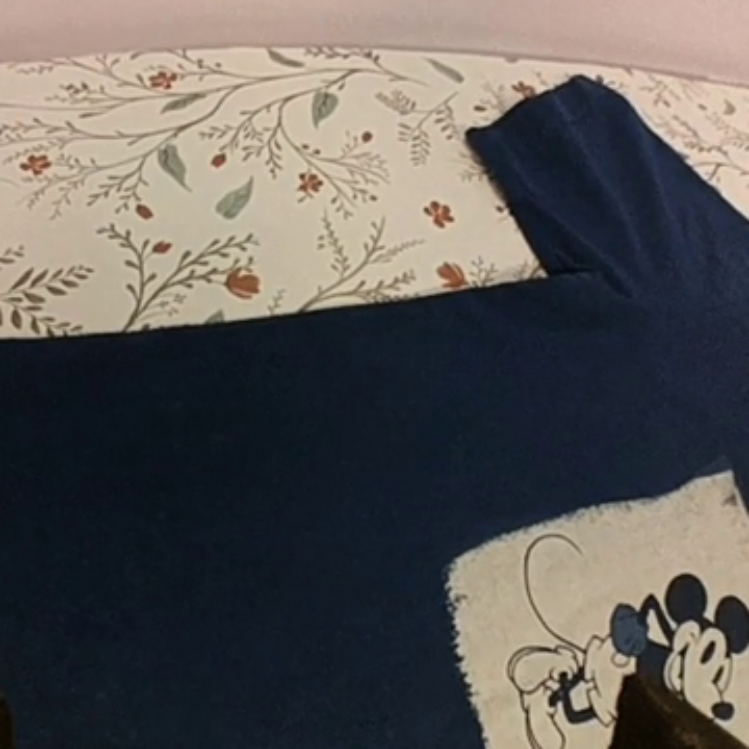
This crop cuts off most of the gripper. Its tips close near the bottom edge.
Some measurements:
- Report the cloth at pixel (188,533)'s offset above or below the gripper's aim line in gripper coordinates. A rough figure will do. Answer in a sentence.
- The gripper should go 3 in down.
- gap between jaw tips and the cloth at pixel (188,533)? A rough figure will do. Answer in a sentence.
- I estimate 7 in.
